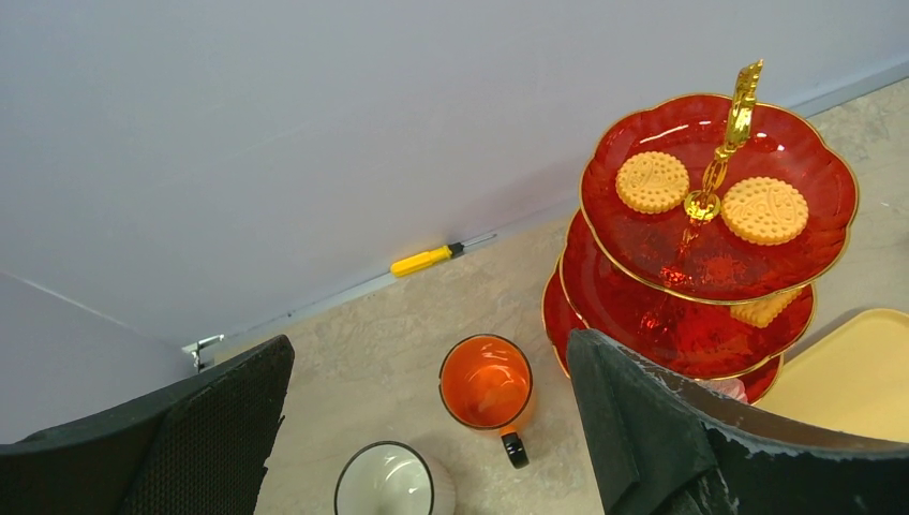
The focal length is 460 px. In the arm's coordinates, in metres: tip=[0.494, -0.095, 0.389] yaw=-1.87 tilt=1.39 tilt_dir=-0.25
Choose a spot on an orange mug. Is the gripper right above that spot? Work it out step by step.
Orange mug: at (483, 374)
Where the gripper would land: (532, 479)
Offset right in the image ≈ -0.043 m
Offset up in the image ≈ 0.103 m
Image right, in the arm's axes = (cos(yaw), sin(yaw)) = (cos(-1.87), sin(-1.87)) = (-0.295, -0.956)
Image up, in the arm's axes = (-sin(yaw), cos(yaw)) = (0.956, -0.295)
Move = offset right × image right + offset up × image up = -0.043 × (-0.295, -0.956) + 0.103 × (0.956, -0.295) = (0.111, 0.011) m
New position = tip + move = (0.494, -0.095) + (0.111, 0.011) = (0.605, -0.084) m
Distance to move = √(0.111² + 0.011²) = 0.112 m
Lined up (within 0.02 m)? 0.112 ≥ 0.02, so no
